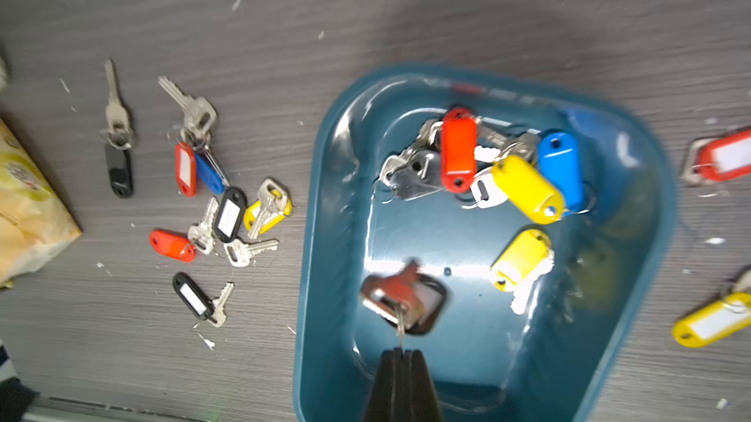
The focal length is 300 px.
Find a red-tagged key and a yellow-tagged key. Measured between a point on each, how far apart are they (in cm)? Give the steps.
Red-tagged key: at (460, 122), depth ≈ 17.4 cm
Yellow-tagged key: at (519, 179), depth ≈ 18.0 cm
Offset in the image plane ≈ 4.8 cm
Depth offset = 18.0 - 17.4 = 0.6 cm
Total distance = √(offset in the image plane² + depth offset²) = √(4.8² + 0.6²) = 4.8 cm
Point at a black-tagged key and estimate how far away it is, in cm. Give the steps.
Position in the image: (234, 199)
Opposite edges: (221, 241), (238, 188)
Size in the image = √((238 - 221)² + (241 - 188)²) = 56 px
Physical size ≈ 4.9 cm
Depth = focal length × physical size / size in the image = 300 × 4.9 / 56 = 26.2 cm
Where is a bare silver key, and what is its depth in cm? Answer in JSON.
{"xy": [239, 251], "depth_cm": 26.3}
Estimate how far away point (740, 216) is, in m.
0.173
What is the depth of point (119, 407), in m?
0.369
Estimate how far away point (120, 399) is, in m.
0.362
